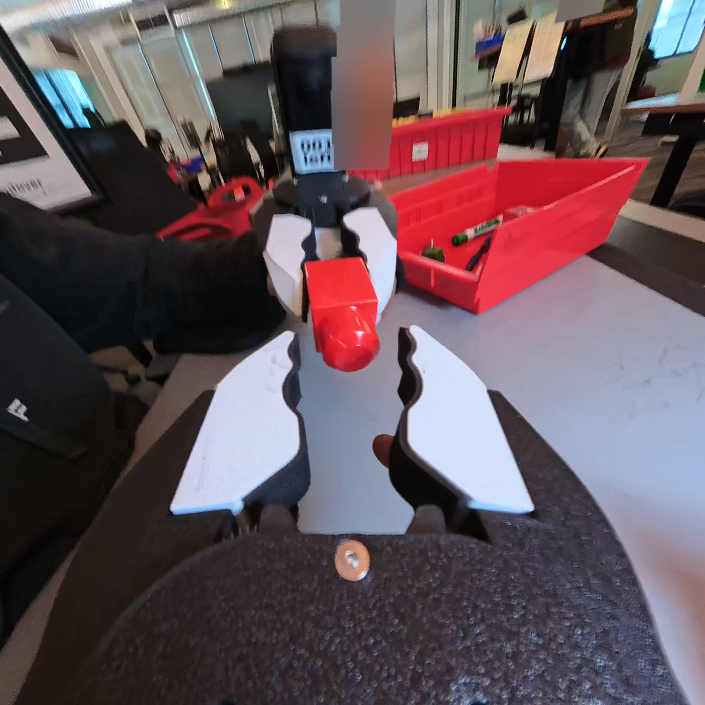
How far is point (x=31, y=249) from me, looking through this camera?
291 mm
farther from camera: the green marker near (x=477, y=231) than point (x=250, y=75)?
No
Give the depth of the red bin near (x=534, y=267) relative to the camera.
348 mm
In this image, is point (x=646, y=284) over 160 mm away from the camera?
Yes
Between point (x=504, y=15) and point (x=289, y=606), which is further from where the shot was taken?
Point (x=504, y=15)
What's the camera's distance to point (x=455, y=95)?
3774 mm
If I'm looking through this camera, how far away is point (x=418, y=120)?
930 mm
